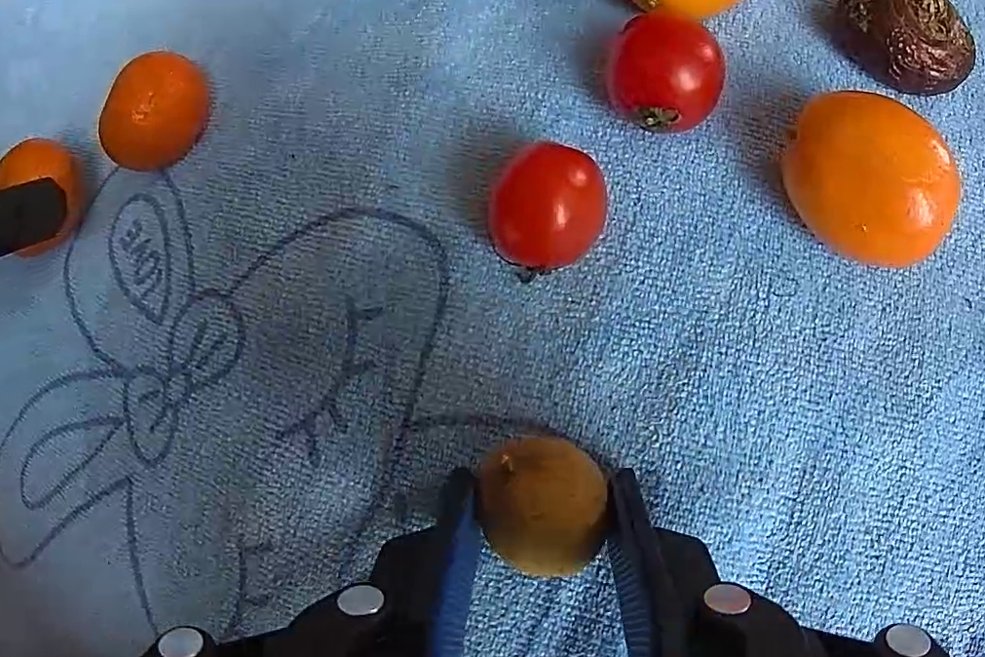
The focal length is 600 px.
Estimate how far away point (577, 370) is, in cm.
13.0
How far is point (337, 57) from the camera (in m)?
0.16
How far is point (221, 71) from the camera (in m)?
0.17
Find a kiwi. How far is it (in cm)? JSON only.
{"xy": [543, 505], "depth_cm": 10.8}
